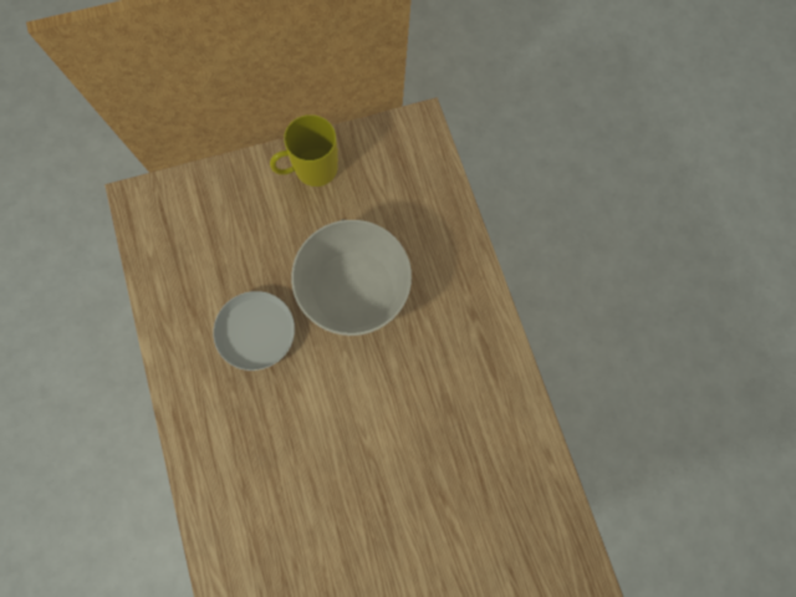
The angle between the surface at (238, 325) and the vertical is 90 degrees.
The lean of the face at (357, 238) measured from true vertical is 19 degrees.
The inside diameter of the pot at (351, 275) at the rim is 7.1 inches.
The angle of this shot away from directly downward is 14 degrees.
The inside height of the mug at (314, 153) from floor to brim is 4.0 inches.
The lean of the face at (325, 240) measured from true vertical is 15 degrees.
